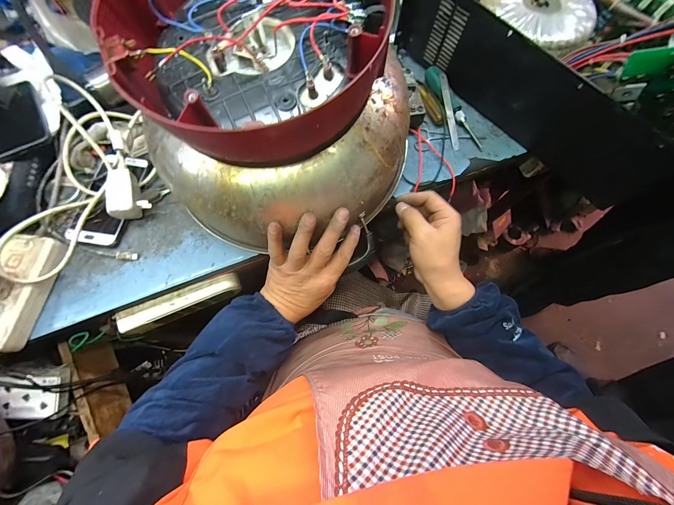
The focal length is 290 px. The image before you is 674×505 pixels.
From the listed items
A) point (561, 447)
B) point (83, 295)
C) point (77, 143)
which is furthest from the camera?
point (77, 143)

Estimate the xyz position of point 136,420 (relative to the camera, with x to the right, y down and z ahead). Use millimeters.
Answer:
(-206, 173, 295)

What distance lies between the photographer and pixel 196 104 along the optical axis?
243 mm

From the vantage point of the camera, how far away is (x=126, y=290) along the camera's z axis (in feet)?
1.319

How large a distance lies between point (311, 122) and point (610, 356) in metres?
1.558

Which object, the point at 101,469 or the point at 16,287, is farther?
the point at 16,287

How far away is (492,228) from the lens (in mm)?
1159

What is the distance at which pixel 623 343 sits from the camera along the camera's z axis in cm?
116.4

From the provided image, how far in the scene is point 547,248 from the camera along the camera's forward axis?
132.4 centimetres

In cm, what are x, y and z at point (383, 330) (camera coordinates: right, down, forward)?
(6.7, 11.3, 41.5)

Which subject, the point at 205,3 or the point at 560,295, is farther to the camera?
the point at 560,295

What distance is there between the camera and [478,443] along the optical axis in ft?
0.663

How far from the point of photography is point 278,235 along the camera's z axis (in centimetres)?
33.5

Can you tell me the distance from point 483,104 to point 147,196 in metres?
0.587

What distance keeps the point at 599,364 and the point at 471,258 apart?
2.178 ft

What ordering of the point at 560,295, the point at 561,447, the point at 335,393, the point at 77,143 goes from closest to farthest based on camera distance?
the point at 561,447
the point at 335,393
the point at 77,143
the point at 560,295

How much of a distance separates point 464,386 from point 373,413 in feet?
0.320

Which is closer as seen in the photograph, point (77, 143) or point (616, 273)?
point (77, 143)

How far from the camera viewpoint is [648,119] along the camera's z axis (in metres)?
0.414

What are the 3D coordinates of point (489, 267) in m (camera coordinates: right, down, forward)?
(0.677, 0.067, 1.274)

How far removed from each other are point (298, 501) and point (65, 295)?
1.433ft

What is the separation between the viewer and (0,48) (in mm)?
492

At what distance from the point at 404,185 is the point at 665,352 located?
4.816 ft
